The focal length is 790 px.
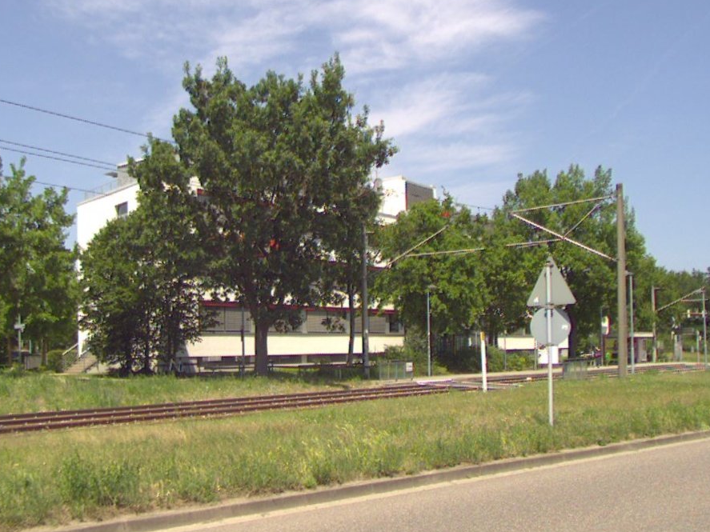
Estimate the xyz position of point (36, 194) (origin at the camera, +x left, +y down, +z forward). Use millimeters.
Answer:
(13632, -3015, 32799)

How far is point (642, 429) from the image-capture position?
44.4 ft

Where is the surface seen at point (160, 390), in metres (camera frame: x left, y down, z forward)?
(6.25, 3.87, 24.86)

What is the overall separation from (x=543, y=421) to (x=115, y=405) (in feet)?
44.1

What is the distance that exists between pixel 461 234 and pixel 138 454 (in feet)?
132

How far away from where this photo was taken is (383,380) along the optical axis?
1410 inches

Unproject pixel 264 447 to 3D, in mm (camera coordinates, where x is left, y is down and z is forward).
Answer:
(1076, 2079, 9287)

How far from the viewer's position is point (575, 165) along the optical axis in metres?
67.7

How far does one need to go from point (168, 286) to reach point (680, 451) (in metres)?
33.8

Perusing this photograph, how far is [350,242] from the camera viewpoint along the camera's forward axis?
36.0 meters

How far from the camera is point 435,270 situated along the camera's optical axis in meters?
46.4

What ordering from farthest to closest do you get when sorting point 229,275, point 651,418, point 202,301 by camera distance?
point 202,301, point 229,275, point 651,418

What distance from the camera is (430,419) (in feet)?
41.8

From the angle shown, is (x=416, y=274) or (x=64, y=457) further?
(x=416, y=274)

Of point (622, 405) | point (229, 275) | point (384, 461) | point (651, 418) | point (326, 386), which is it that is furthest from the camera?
point (229, 275)

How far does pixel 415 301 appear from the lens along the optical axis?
46.6m

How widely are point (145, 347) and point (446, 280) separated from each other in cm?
1747

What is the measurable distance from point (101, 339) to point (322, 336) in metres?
19.9

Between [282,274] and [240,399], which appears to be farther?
[282,274]

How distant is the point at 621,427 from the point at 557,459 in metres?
2.70

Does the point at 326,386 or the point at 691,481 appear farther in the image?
the point at 326,386

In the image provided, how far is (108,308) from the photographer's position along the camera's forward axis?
35418mm

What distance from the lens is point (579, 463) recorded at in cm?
1078
